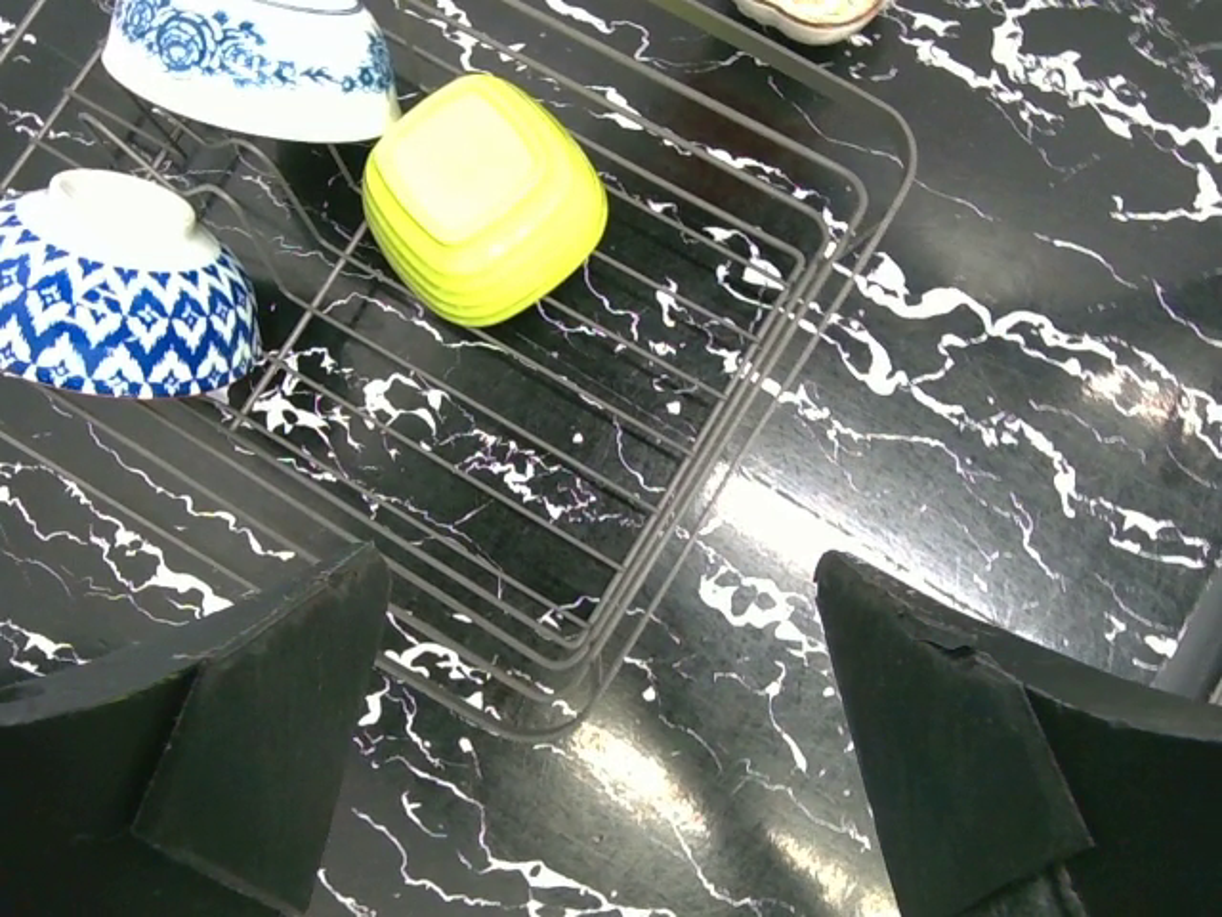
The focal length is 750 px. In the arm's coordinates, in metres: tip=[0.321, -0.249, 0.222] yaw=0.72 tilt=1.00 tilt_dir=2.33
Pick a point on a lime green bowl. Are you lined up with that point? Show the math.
Lime green bowl: pixel (485, 201)
Spot straight below the gripper: (629, 564)
Error right in the image ≈ -0.059 m
Error up in the image ≈ 0.148 m
Image right, in the arm's axes = (cos(yaw), sin(yaw)) = (cos(0.72), sin(0.72)) = (0.752, 0.659)
Image up, in the arm's axes = (-sin(yaw), cos(yaw)) = (-0.659, 0.752)
Move = error right × image right + error up × image up = -0.059 × (0.752, 0.659) + 0.148 × (-0.659, 0.752) = (-0.142, 0.072) m
New position = tip + move = (0.321, -0.249) + (-0.142, 0.072) = (0.179, -0.177) m
Length of the move = √((-0.142)² + 0.072²) = 0.159 m
Lined up (within 0.02 m)? 0.159 ≥ 0.02, so no
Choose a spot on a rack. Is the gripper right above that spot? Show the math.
Rack: pixel (531, 467)
Spot straight below the gripper: (629, 564)
Error right in the image ≈ -0.048 m
Error up in the image ≈ 0.046 m
Image right, in the arm's axes = (cos(yaw), sin(yaw)) = (cos(0.72), sin(0.72)) = (0.752, 0.659)
Image up, in the arm's axes = (-sin(yaw), cos(yaw)) = (-0.659, 0.752)
Move = error right × image right + error up × image up = -0.048 × (0.752, 0.659) + 0.046 × (-0.659, 0.752) = (-0.066, 0.003) m
New position = tip + move = (0.321, -0.249) + (-0.066, 0.003) = (0.255, -0.246) m
Length of the move = √((-0.066)² + 0.003²) = 0.066 m
Lined up (within 0.02 m)? 0.066 ≥ 0.02, so no
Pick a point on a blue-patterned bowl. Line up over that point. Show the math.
Blue-patterned bowl: pixel (125, 300)
Spot straight below the gripper: (629, 564)
Error right in the image ≈ -0.187 m
Error up in the image ≈ 0.095 m
Image right, in the arm's axes = (cos(yaw), sin(yaw)) = (cos(0.72), sin(0.72)) = (0.752, 0.659)
Image up, in the arm's axes = (-sin(yaw), cos(yaw)) = (-0.659, 0.752)
Move = error right × image right + error up × image up = -0.187 × (0.752, 0.659) + 0.095 × (-0.659, 0.752) = (-0.203, -0.052) m
New position = tip + move = (0.321, -0.249) + (-0.203, -0.052) = (0.118, -0.301) m
Length of the move = √((-0.203)² + (-0.052)²) = 0.210 m
Lined up to begin with (within 0.02 m)? 0.210 ≥ 0.02, so no
